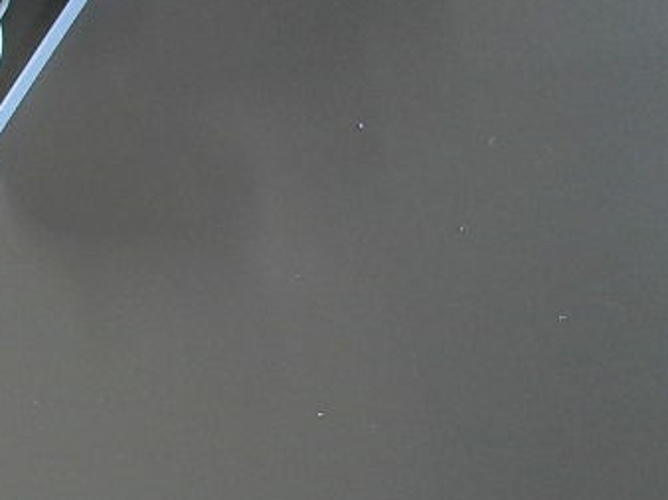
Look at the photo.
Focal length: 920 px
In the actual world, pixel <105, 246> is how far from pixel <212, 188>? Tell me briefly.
It's about 5.6 centimetres.
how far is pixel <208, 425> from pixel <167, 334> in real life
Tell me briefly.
It's about 4.6 centimetres.
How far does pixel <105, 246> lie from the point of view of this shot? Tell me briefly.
About 41.9 centimetres.
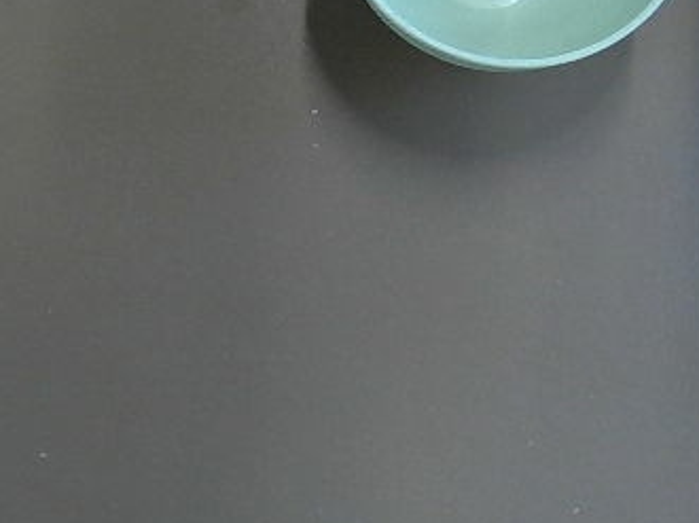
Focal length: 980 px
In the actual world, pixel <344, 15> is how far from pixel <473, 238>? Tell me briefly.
It's about 10.7 centimetres.
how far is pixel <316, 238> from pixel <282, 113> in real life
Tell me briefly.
It's about 5.4 centimetres.
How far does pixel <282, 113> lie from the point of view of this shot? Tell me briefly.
About 40.1 centimetres.
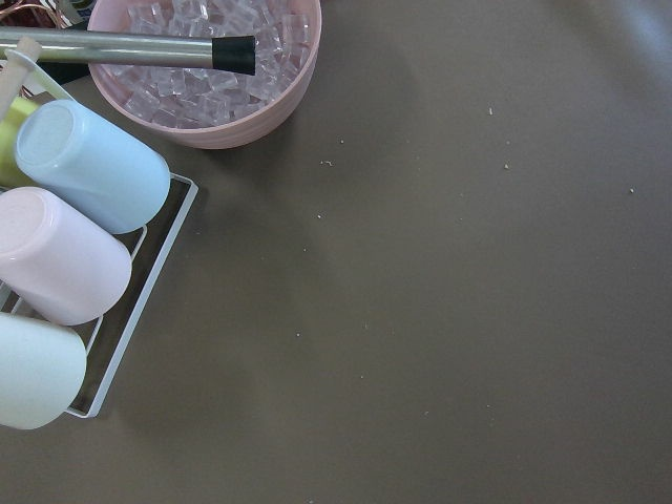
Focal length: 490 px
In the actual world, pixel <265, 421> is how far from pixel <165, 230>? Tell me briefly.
It's about 19.6 centimetres.
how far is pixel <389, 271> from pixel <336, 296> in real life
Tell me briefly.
It's about 5.2 centimetres.
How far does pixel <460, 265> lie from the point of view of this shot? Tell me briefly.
About 43.5 centimetres.
